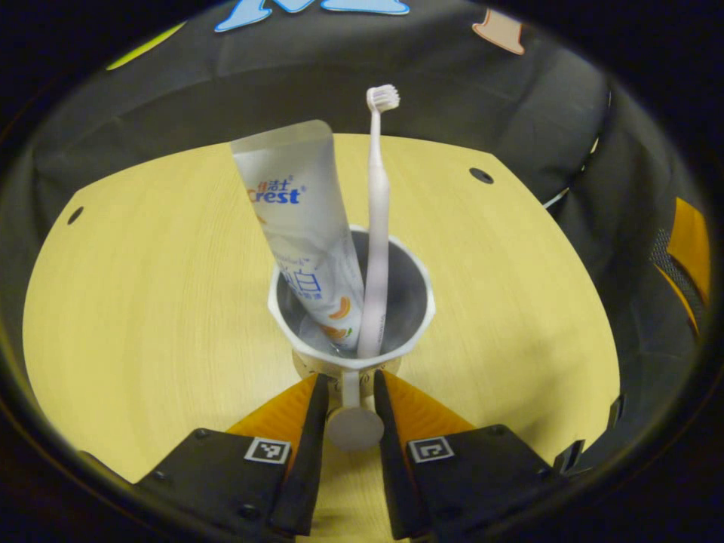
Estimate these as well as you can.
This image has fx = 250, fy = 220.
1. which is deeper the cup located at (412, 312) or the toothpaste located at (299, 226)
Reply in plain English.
The cup, I'd say.
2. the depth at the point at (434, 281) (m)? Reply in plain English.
Somewhere near 0.260 m.
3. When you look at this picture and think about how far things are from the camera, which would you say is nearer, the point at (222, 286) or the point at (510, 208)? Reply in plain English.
The point at (222, 286) is in front.
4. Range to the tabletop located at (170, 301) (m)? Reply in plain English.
It's roughly 0.193 m from the lens.
